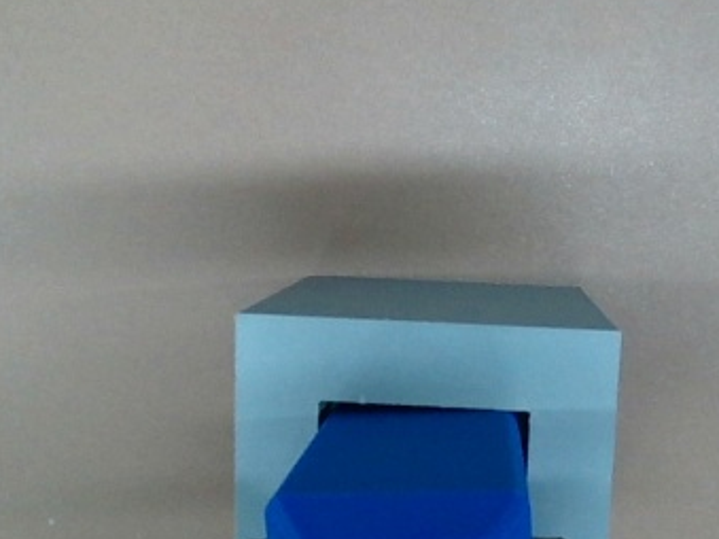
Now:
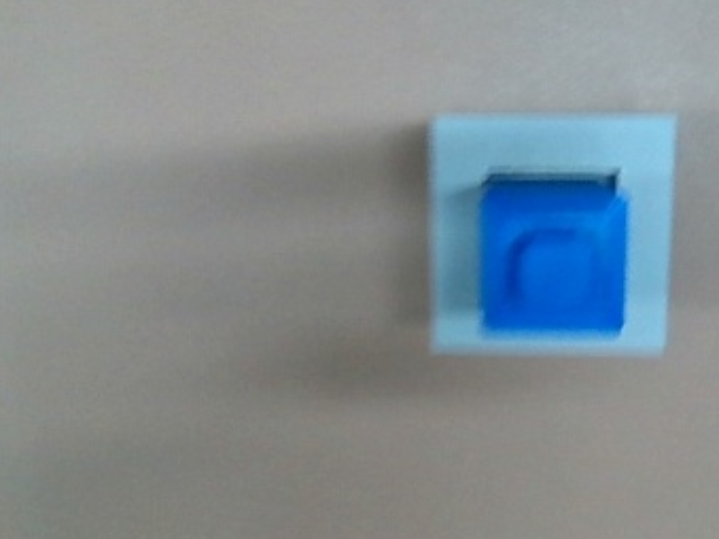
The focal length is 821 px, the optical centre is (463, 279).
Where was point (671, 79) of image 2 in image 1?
[619, 236]
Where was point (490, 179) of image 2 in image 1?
[329, 405]
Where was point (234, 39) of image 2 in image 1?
[4, 153]
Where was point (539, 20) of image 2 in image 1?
[436, 146]
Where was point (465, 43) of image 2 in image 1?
[331, 174]
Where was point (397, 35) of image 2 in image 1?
[235, 158]
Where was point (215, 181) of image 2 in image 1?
out of view
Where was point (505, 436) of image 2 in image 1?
out of view
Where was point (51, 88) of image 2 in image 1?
out of view
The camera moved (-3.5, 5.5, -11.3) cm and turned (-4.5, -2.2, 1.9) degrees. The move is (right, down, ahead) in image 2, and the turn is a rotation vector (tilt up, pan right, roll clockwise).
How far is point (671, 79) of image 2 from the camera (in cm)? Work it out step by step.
Match in image 1: (619, 236)
Lens distortion: small
Corrected for the turn = (619, 236) rotated by (4.5, 2.2, -1.9) degrees = (651, 165)
Disparity in y = 165 - 79 = 86 px
Pixels from centre = 165 - 279 = -114 px
Depth = (focal length · move down - pixels from centre · move ahead) / disparity = (821 · 5.5 - (-114) · (-11.3)) / 86 = (4515.5 - 1288.2) / 86 = 3227.3 / 86 = 37.5 cm
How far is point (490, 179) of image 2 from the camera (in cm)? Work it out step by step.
Match in image 1: (329, 405)
Lens distortion: small
Corrected for the turn = (329, 405) rotated by (4.5, 2.2, -1.9) degrees = (365, 343)
Disparity in y = 343 - 179 = 164 px
Pixels from centre = 343 - 279 = 64 px
Depth = (focal length · move down - pixels from centre · move ahead) / disparity = (821 · 5.5 - 64 · (-11.3)) / 164 = (4515.5 - (-723.2)) / 164 = 5238.7 / 164 = 31.9 cm
